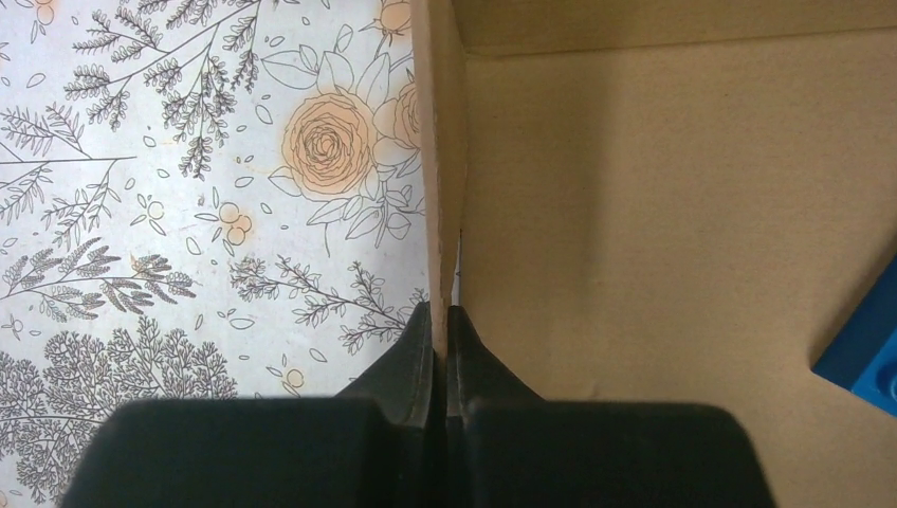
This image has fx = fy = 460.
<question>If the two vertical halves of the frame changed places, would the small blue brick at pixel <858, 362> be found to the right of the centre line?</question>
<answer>No.</answer>
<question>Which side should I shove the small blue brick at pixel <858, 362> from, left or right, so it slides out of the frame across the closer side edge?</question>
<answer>Left.</answer>
